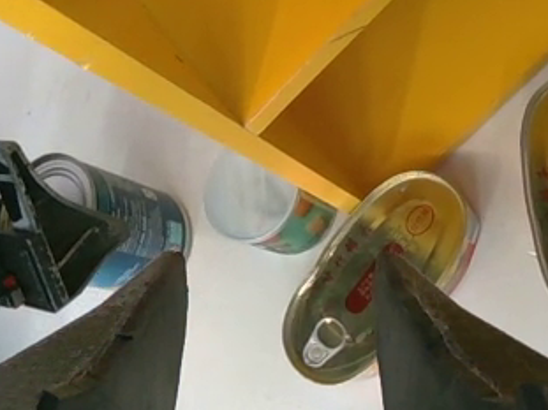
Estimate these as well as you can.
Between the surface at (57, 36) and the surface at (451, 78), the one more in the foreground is the surface at (57, 36).
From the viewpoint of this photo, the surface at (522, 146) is 0.392 m away.
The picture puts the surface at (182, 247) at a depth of 0.522 m.
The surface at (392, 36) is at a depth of 0.485 m.
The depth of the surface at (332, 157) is 0.473 m.
